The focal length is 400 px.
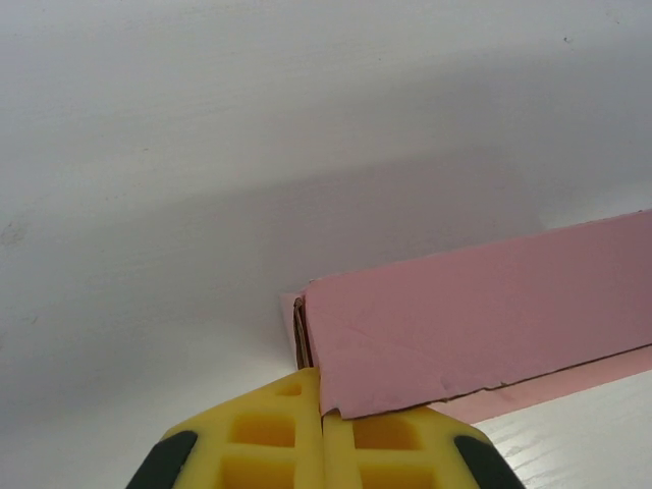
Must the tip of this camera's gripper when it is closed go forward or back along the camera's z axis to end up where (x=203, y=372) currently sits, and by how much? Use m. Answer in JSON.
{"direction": "forward", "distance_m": 0.092}

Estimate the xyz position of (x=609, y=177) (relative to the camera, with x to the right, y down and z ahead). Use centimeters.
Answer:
(17.2, -4.0, 23.7)

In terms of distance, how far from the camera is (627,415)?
20.2cm

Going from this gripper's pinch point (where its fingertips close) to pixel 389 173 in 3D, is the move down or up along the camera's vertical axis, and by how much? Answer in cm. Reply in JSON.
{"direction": "up", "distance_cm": 7.3}

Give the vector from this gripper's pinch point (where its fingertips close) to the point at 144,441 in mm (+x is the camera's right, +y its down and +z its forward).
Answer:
(-81, 52, 82)

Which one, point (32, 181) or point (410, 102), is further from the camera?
point (410, 102)

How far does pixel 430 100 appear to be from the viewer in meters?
0.23

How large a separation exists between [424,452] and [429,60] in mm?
237

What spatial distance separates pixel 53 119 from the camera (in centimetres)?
20.4

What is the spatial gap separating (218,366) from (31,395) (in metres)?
0.08

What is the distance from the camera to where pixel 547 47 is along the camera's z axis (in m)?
0.26

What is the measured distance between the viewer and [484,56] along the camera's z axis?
247 mm

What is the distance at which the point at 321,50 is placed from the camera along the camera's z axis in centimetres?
23.4

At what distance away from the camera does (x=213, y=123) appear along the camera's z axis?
214 mm

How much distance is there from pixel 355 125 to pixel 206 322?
0.432 feet

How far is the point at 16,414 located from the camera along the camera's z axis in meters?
0.17

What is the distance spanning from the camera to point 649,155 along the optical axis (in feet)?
0.80

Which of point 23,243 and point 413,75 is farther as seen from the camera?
point 413,75

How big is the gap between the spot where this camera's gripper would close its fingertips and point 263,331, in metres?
0.10

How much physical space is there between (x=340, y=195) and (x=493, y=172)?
0.09 m

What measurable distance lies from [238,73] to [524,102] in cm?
17.2

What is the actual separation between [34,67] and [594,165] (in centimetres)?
32.1

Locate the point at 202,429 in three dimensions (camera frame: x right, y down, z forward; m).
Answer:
(-0.020, 0.030, 0.065)

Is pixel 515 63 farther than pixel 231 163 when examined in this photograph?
Yes

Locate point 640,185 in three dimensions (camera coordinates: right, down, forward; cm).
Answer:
(19.1, -3.5, 23.8)

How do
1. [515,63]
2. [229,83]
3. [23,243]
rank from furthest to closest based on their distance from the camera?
1. [515,63]
2. [229,83]
3. [23,243]

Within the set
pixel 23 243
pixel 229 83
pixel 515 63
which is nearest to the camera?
pixel 23 243
